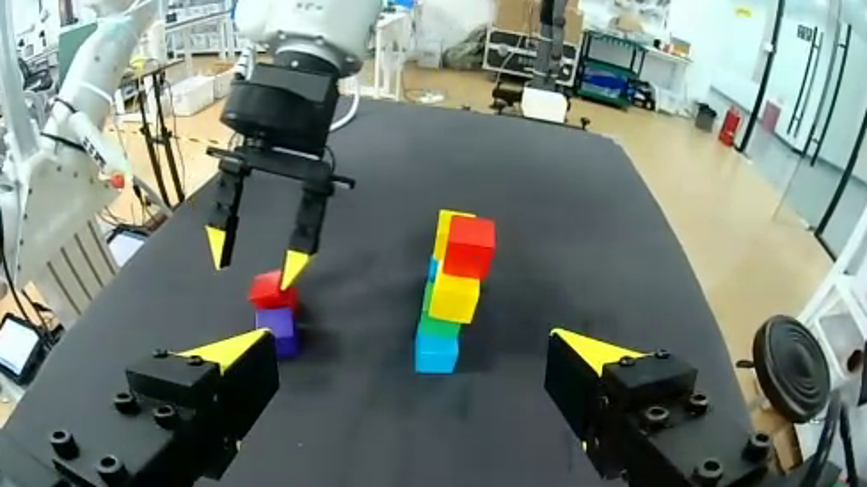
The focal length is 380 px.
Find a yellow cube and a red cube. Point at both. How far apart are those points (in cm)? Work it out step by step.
Yellow cube: pixel (455, 297), depth ≈ 24.3 cm
Red cube: pixel (471, 244), depth ≈ 23.6 cm
Difference in the image plane ≈ 3.8 cm
Depth difference = 24.3 − 23.6 = 0.7 cm
Total distance = √(difference in the image plane² + depth difference²) = √(3.8² + 0.7²) = 3.9 cm
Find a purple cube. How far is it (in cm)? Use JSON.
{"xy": [274, 319], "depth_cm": 27.2}
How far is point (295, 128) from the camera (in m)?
0.24
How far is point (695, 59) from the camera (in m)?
3.69
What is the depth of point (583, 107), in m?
3.48
